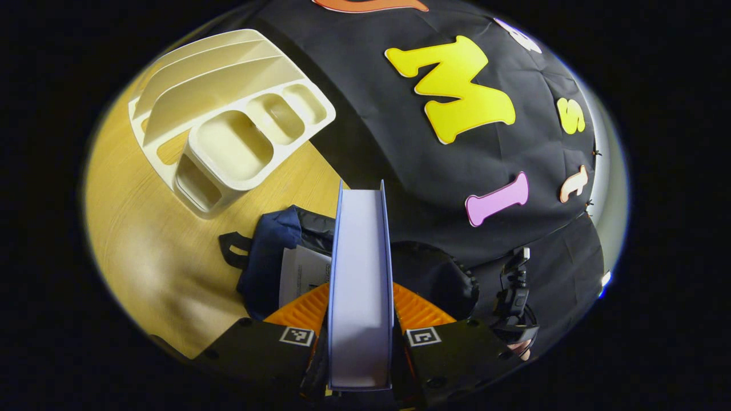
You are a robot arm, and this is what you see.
How far into the scene is the white-covered book located at [302, 274], counting from the camera? Tell me briefly.
=> Depth: 239 millimeters.
What distance is pixel [236, 264] from the camera at? Tell me briefly.
=> Looks like 207 millimeters.
Compared with the schoolbag located at [268, 262], is pixel [312, 219] farther from the camera? True or false?
=> true
